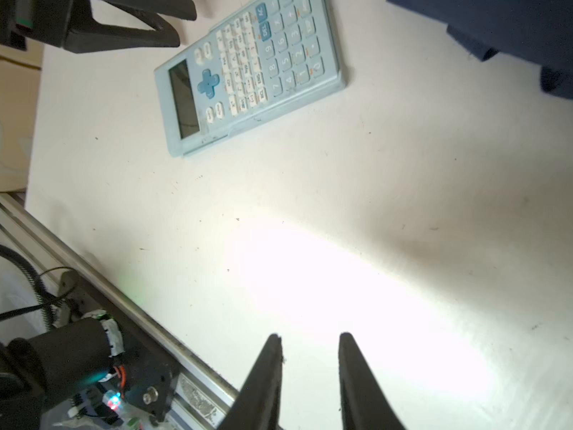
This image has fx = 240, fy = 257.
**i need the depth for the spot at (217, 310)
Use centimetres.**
22.3 cm

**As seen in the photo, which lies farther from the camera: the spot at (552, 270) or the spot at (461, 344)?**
the spot at (461, 344)

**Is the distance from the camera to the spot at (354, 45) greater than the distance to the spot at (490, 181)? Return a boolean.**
true

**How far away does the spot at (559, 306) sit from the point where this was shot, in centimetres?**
11.8 cm

